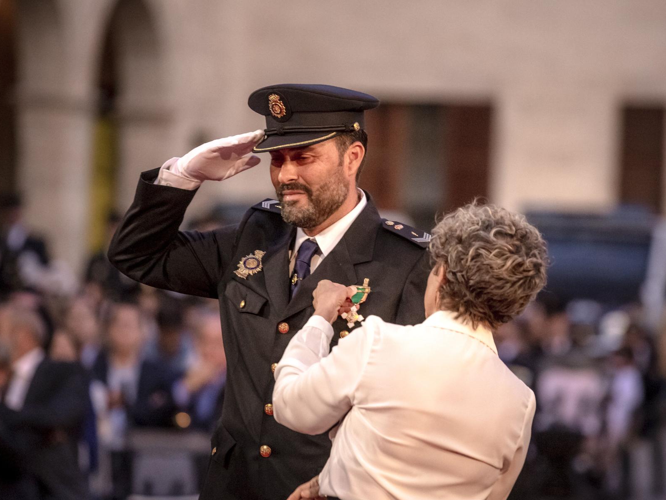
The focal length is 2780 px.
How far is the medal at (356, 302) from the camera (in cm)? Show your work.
Edge pixels: (366, 277), (349, 328)
True size ≈ 14.7 cm
Apparent size = √((366 − 349)² + (328 − 277)²) = 54 px
Depth = focal length × true size ÷ apparent size = 2780 × 14.7 ÷ 54 = 756.8 cm
